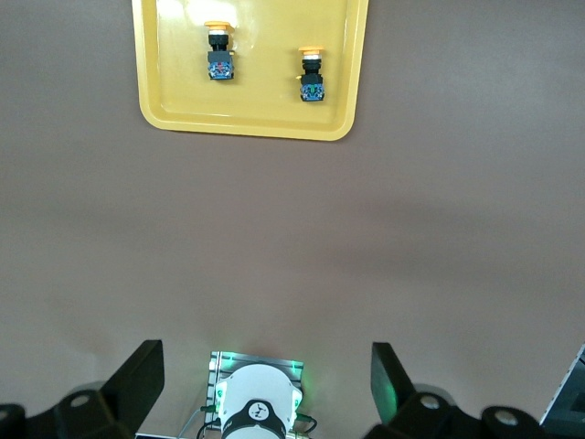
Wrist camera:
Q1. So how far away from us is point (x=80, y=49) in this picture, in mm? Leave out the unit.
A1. 542

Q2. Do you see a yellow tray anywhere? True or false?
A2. True.

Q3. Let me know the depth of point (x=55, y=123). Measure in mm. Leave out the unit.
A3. 578

